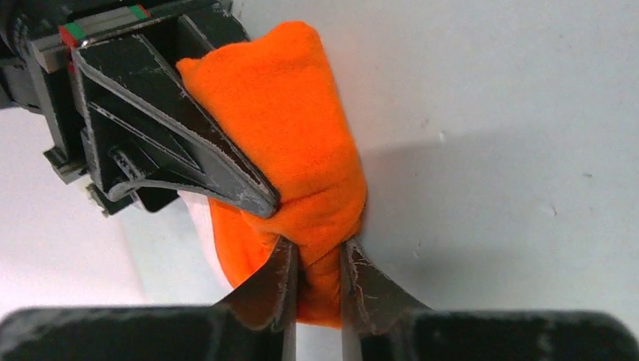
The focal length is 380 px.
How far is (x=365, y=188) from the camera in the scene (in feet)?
0.44

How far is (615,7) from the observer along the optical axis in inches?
2.79

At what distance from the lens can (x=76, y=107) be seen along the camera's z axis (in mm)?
154

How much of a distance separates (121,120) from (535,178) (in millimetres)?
137

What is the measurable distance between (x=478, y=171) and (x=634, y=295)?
0.04 metres

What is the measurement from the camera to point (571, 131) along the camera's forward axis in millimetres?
81

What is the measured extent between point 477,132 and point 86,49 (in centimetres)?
12.0

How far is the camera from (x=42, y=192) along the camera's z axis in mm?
545

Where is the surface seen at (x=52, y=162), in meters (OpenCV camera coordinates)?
(-0.129, -0.009, 0.187)

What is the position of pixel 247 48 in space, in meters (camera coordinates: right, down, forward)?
(-0.023, -0.042, 0.124)

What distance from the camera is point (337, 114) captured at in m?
0.13

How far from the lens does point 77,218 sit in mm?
567

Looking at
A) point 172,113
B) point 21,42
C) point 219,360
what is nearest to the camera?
point 219,360

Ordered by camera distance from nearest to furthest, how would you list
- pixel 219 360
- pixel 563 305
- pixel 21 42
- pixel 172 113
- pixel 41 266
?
pixel 219 360 → pixel 563 305 → pixel 172 113 → pixel 21 42 → pixel 41 266

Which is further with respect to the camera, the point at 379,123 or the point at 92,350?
the point at 379,123

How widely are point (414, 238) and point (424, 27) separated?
6.5 cm

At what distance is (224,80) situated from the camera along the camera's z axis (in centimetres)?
12.1

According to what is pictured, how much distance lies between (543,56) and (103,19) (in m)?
0.13

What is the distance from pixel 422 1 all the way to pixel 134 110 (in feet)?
0.34

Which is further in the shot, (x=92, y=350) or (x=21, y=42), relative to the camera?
(x=21, y=42)

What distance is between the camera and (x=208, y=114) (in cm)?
12.6

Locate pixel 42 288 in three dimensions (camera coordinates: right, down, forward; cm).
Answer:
(-38.9, 15.1, 53.5)

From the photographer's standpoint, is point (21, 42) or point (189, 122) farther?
point (21, 42)
